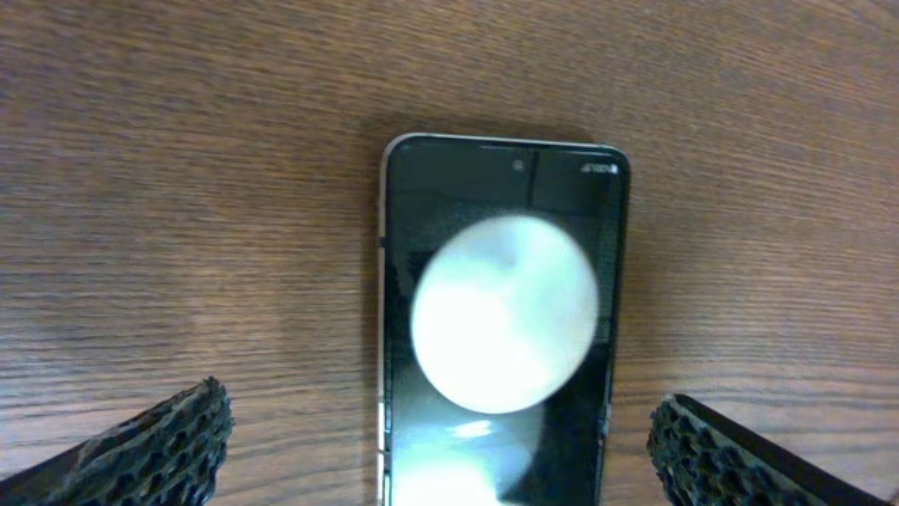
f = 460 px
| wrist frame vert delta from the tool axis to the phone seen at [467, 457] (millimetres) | 38 down |
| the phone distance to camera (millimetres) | 131 |
